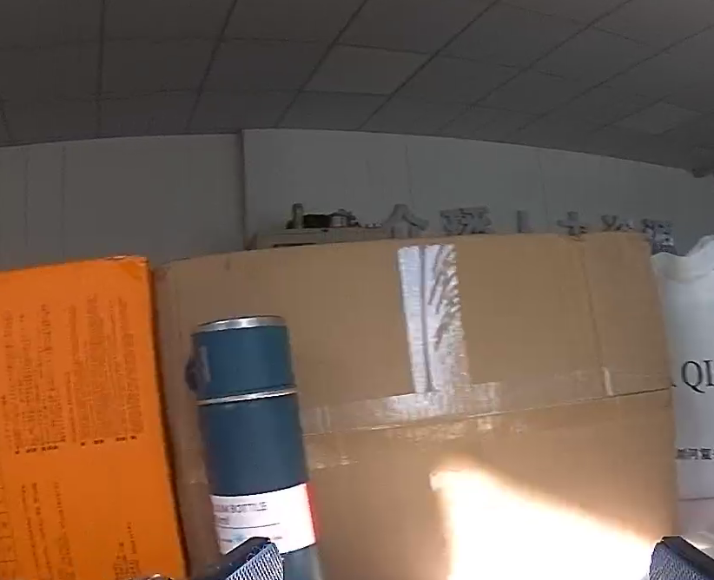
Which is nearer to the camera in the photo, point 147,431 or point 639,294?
point 147,431

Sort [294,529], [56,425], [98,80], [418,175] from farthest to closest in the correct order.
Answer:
1. [418,175]
2. [98,80]
3. [56,425]
4. [294,529]

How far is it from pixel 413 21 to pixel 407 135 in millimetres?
1485

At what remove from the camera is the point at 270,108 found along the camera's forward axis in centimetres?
386.4

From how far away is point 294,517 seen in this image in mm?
369

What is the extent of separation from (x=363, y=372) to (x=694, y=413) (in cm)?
35.4

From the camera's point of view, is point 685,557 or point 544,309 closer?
point 685,557

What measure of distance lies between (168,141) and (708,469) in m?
3.936

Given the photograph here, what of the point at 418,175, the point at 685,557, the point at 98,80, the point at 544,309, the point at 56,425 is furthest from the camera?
the point at 418,175

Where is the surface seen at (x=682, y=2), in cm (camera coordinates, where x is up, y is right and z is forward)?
(149.2, 151.2, 269.7)

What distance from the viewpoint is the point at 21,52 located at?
8.878 ft

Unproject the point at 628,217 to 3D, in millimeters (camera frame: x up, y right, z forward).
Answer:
(650, 2202, 5019)

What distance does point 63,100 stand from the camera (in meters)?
3.279

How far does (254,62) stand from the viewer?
3277 millimetres

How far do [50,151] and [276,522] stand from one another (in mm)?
4003

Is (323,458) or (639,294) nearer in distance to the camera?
(323,458)

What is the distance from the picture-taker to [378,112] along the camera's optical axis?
408.1 cm

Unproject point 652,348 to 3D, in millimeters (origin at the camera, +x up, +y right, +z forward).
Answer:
(-44, 243, 496)

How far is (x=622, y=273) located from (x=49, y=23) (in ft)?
9.462

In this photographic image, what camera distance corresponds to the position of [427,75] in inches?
142.26

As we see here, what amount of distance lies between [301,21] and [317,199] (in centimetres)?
143.7

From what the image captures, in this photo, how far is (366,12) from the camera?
289.8 centimetres

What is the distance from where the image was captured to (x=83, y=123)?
11.893ft
